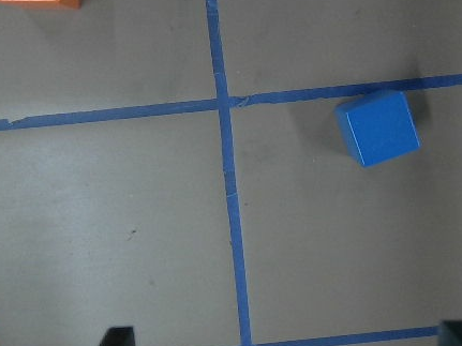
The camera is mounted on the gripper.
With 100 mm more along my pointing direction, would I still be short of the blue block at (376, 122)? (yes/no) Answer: Yes.
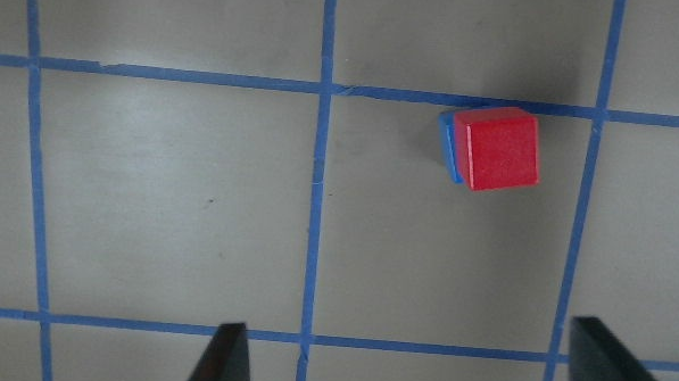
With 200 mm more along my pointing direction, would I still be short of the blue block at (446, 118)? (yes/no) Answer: Yes.
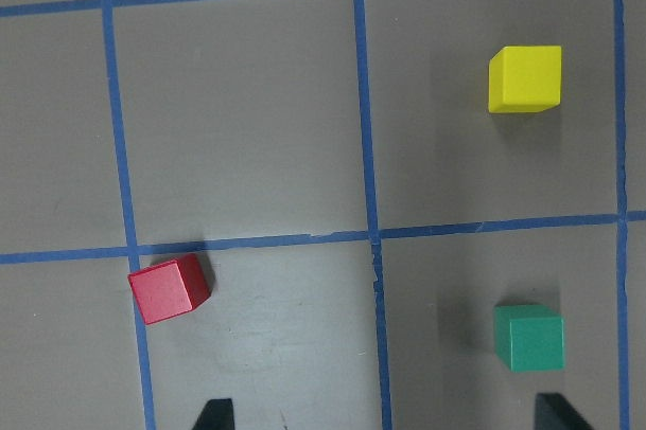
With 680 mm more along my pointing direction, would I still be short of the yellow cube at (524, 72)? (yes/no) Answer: No.
